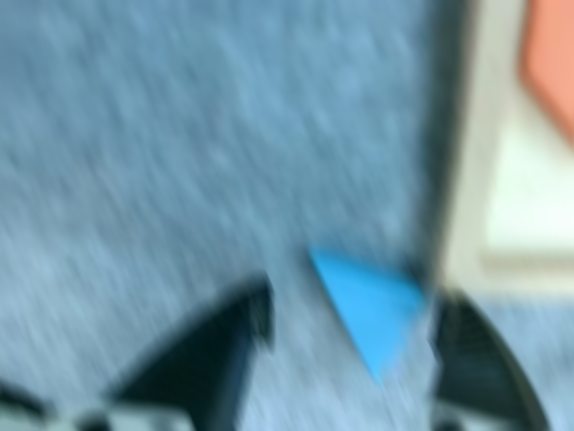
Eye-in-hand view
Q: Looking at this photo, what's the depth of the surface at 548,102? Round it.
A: Maybe 0.09 m.
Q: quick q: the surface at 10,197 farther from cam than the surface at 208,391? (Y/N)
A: Y
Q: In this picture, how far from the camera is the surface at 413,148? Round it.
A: It's roughly 0.10 m from the lens.
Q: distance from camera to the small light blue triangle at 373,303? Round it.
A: Depth: 0.12 m.
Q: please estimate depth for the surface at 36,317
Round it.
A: Close to 0.13 m.
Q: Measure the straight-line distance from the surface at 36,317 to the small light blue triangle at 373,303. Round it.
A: It's about 0.10 m.
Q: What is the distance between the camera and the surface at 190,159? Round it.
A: It's 0.10 m away.
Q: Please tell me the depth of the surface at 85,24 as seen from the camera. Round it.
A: It's roughly 0.09 m from the lens.
